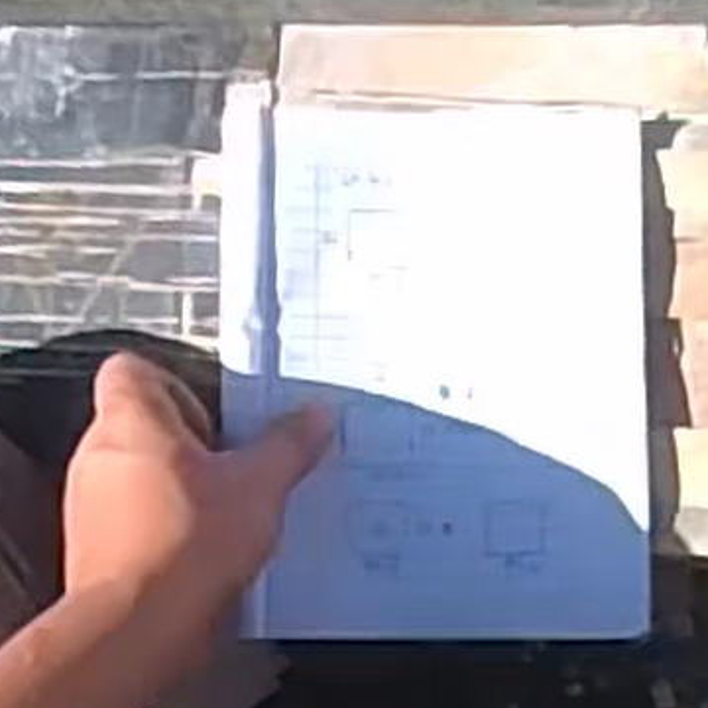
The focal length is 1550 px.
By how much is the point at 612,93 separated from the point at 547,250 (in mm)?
71

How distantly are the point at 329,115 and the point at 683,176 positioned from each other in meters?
0.140

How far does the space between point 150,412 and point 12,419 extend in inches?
4.12

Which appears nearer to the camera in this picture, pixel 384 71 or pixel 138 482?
pixel 138 482

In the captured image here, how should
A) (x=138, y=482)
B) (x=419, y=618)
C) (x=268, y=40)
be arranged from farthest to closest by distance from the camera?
(x=268, y=40) > (x=419, y=618) > (x=138, y=482)

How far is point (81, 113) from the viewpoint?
0.646 m

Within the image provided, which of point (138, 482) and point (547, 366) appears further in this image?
point (547, 366)

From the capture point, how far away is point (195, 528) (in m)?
0.487

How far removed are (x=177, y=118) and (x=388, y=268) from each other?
0.113 meters

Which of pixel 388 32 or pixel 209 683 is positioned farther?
pixel 209 683

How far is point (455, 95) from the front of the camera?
61.9 cm

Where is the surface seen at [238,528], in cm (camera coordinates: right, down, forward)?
(-3.7, 5.7, 50.7)

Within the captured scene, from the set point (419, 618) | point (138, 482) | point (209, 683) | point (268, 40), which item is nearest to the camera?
point (138, 482)

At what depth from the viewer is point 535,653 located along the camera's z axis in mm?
689

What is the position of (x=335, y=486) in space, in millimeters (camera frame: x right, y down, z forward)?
(-7, 50, 583)

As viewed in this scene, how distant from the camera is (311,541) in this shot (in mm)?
579

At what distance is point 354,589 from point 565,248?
0.152m

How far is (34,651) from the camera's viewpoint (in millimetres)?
429

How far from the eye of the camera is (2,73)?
65.4 centimetres

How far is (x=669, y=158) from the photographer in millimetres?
604

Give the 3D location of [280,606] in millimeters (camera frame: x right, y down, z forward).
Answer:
(-27, 93, 572)

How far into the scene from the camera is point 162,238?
632 mm

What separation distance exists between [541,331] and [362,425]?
77mm
